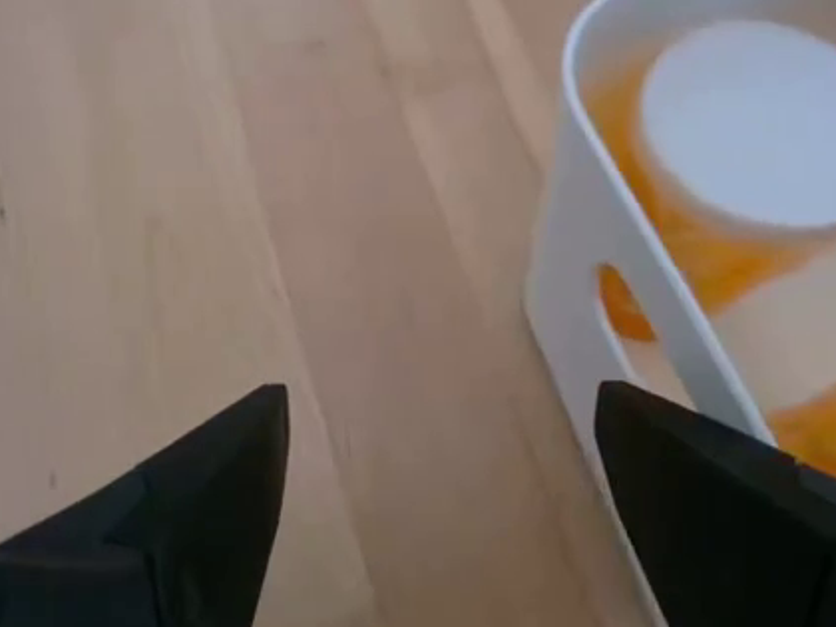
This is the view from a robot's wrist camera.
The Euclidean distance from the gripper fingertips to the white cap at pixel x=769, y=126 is 2.8 inches.
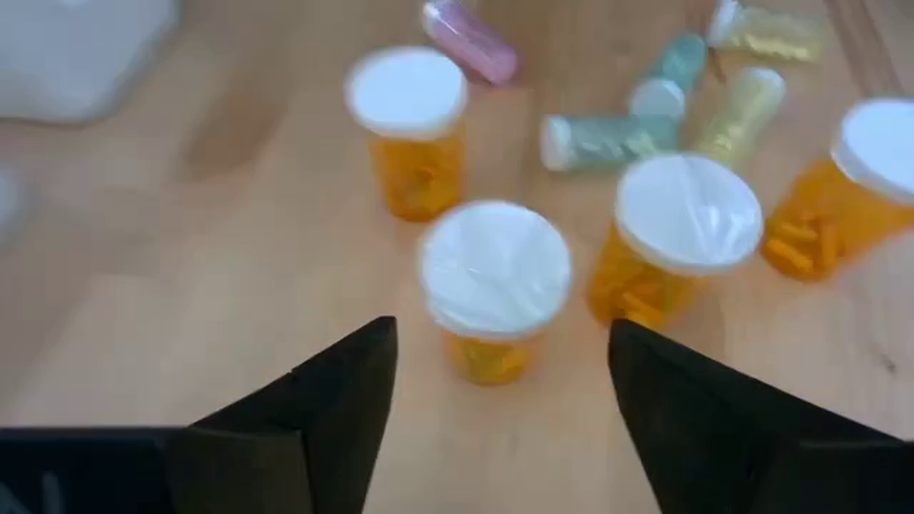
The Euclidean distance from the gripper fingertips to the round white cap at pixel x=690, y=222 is 3.1 inches.
